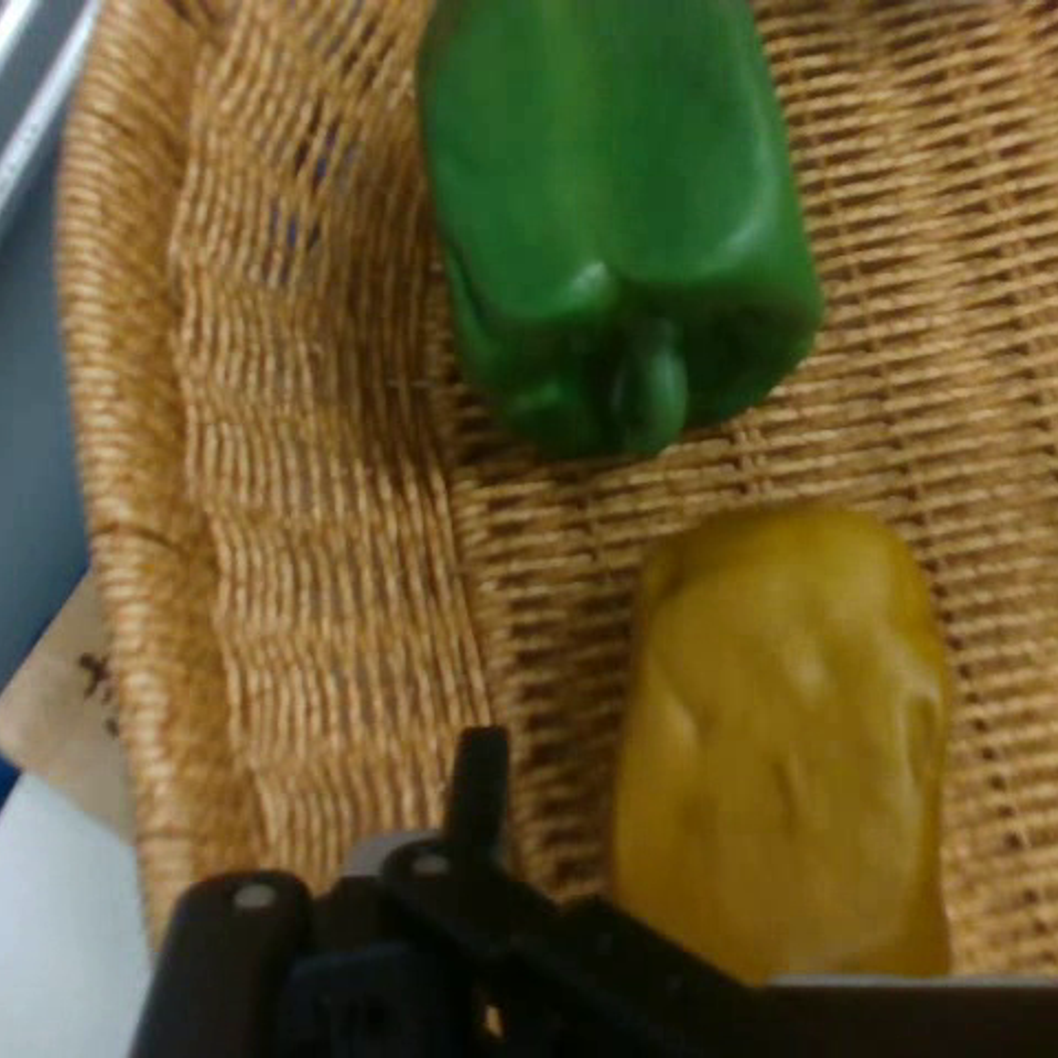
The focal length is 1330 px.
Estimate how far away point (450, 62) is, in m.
0.23
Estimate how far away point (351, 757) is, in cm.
24.5
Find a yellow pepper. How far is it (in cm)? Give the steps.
Position in the image: (787, 728)
Edges: (623, 742), (947, 745)
Size in pixels = sqrt((947 - 623)^2 + (745 - 742)^2) = 324 px
Physical size ≈ 5.1 cm
Distance from the camera = focal length * physical size / size in pixels = 1330 * 5.1 / 324 = 20.9 cm
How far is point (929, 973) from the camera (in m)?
0.20
